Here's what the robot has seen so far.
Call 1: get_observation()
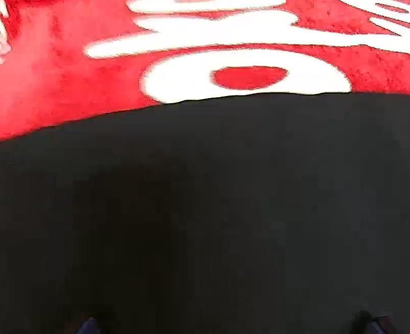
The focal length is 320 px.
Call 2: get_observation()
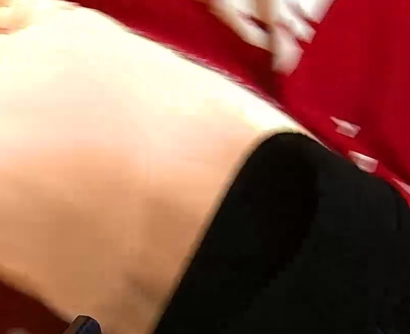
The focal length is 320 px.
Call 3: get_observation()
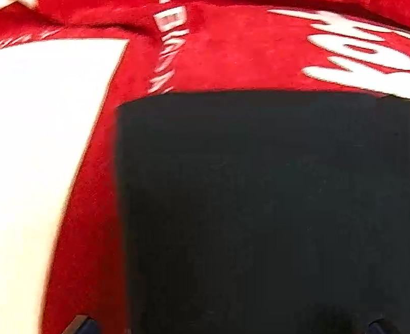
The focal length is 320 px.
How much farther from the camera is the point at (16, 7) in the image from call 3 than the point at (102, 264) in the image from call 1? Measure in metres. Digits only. 0.257
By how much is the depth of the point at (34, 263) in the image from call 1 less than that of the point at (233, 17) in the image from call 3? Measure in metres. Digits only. 0.282
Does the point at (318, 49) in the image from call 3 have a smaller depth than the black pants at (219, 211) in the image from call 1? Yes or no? No
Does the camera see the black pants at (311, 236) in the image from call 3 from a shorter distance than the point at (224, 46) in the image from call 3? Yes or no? Yes
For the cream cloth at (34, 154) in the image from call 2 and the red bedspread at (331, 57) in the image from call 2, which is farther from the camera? red bedspread
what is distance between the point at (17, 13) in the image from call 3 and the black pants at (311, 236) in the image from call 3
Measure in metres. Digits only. 0.494
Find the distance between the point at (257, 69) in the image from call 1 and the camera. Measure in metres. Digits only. 0.188
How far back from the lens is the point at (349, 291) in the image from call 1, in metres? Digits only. 0.100
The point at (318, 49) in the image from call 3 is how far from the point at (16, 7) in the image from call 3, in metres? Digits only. 0.419
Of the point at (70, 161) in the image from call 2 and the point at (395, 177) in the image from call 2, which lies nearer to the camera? point at (70, 161) in the image from call 2
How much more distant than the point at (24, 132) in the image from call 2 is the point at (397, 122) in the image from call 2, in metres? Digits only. 0.308
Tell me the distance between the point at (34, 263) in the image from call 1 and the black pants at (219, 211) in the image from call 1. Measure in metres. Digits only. 0.078
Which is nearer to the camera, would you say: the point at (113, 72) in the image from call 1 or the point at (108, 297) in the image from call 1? point at (108, 297) in the image from call 1
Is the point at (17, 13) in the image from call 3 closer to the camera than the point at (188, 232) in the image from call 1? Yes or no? No
